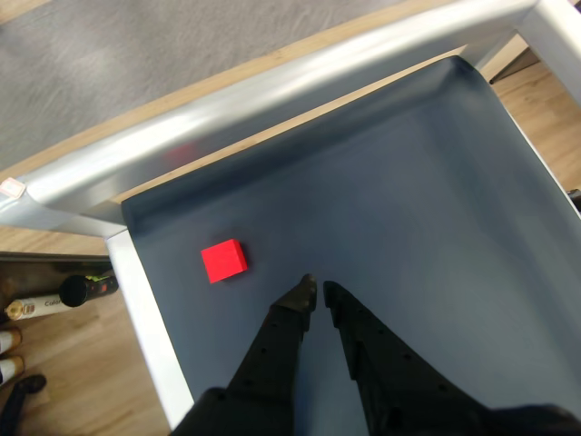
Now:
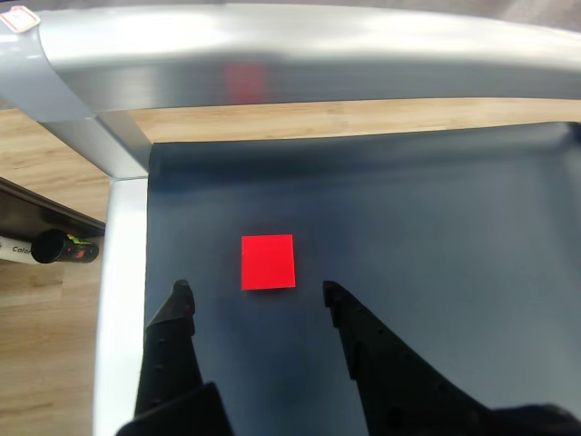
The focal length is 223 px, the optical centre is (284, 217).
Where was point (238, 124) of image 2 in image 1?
hidden
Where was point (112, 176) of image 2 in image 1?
[103, 237]
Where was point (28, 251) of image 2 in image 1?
[59, 301]
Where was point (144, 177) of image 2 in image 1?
[125, 230]
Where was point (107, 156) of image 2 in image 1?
[94, 229]
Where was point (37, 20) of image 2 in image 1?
[23, 186]
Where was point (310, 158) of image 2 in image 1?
[237, 173]
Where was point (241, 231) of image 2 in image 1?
[204, 243]
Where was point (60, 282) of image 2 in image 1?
[97, 317]
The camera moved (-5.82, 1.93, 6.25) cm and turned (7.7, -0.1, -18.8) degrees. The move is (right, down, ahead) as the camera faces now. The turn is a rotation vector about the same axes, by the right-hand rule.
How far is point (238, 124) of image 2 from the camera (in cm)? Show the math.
Same point in image 1: hidden, so can't triangulate
Estimated depth ≈ 106.8 cm
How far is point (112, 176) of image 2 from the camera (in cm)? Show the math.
Same point in image 1: (103, 237)
Lens distortion: small
Without the rotation = (103, 237) rotated by (-7.7, 0.1, 18.8) degrees = (101, 207)
Disparity in y = 207 − 176 = 31 px
Pixels from centre = 207 − 217 = -10 px
Depth = (focal length × move down − pixels from centre × move ahead) / disparity = (223 × 1.93 − (-10) × 6.25) / 31 = (430.39 − (-62.5)) / 31 = 492.89 / 31 = 15.9 cm
